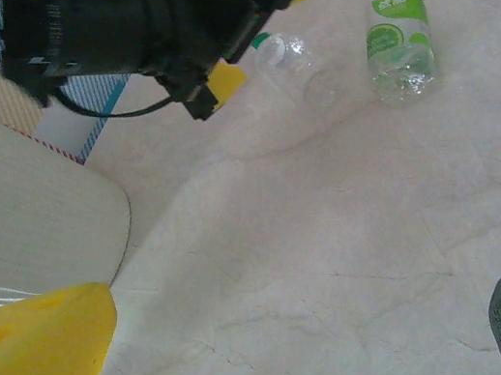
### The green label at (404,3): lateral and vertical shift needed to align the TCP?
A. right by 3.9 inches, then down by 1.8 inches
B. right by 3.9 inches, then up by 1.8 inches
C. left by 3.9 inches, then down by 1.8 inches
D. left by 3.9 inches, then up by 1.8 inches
B

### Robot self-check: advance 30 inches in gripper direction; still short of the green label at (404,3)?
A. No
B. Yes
A

